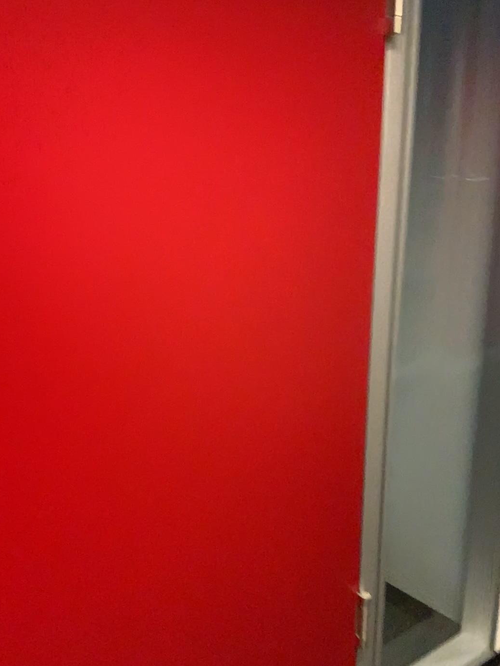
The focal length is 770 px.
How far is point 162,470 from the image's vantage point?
113 centimetres

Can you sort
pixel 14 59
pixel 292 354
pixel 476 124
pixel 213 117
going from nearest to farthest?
pixel 14 59, pixel 213 117, pixel 292 354, pixel 476 124

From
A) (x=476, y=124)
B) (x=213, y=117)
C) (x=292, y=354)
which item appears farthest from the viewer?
(x=476, y=124)

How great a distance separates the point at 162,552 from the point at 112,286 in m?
0.43

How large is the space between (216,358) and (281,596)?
50 centimetres

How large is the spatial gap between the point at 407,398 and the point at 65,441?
1272 mm

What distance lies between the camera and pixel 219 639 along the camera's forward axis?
1.29m

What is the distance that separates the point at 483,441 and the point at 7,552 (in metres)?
1.24

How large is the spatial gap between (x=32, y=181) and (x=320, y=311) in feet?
1.79

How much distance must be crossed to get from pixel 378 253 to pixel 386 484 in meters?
1.01

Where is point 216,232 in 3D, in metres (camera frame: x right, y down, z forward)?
(-0.05, -0.14, 1.10)

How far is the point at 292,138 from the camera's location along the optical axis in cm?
115

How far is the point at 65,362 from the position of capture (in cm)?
98

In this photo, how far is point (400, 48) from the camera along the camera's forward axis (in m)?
1.26

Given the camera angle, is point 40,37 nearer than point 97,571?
Yes

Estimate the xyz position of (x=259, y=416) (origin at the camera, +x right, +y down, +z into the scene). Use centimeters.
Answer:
(2, 13, 123)

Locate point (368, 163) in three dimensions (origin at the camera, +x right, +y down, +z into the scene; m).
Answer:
(0.19, -0.27, 1.27)

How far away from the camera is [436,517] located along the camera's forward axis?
6.79 ft

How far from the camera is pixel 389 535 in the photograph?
221 centimetres

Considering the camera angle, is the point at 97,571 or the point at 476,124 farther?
the point at 476,124

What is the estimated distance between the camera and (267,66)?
1.09m

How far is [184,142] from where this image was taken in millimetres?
1028
